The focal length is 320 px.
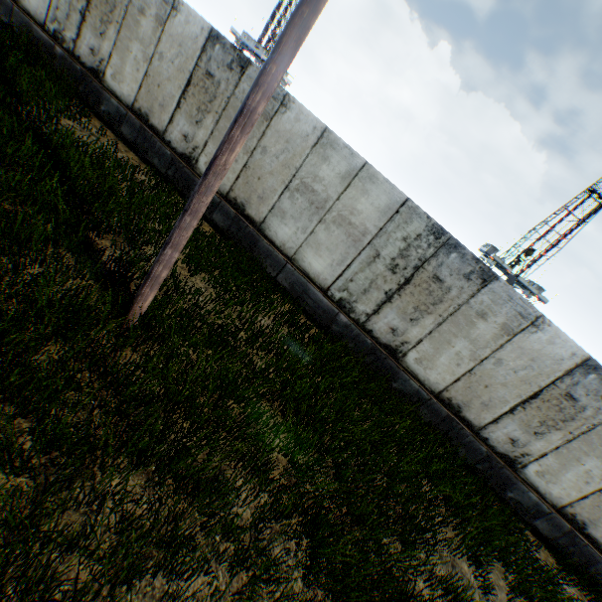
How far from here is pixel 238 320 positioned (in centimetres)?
633

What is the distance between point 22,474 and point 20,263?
272cm

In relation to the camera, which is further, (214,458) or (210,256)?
(210,256)

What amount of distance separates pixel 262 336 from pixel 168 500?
11.0 ft

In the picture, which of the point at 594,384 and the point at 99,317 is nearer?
the point at 99,317

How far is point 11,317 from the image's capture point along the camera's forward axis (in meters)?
3.56

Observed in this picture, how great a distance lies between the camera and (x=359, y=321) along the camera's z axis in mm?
7895

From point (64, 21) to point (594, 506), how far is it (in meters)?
18.1

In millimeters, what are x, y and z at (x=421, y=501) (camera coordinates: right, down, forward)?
(2211, 3656, 5767)

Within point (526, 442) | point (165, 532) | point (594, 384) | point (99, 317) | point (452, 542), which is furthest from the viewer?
point (526, 442)

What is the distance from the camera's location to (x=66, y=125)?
7.85 m

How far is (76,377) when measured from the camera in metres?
3.49

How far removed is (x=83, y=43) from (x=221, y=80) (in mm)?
4548

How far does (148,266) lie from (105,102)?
6382mm

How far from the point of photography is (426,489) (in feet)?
20.6

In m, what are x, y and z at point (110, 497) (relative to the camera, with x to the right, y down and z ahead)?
(-1.84, 1.89, 3.12)

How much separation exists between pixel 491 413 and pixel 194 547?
6.92 metres

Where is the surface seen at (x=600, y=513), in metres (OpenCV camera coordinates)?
(6.66, 4.71, 6.92)

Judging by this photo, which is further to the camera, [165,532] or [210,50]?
[210,50]

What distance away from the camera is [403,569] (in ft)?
14.4

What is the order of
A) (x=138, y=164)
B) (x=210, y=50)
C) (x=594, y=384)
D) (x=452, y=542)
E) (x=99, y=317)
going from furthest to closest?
(x=138, y=164), (x=210, y=50), (x=594, y=384), (x=452, y=542), (x=99, y=317)

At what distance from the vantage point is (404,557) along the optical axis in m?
4.49

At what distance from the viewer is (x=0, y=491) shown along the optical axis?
2.56 m
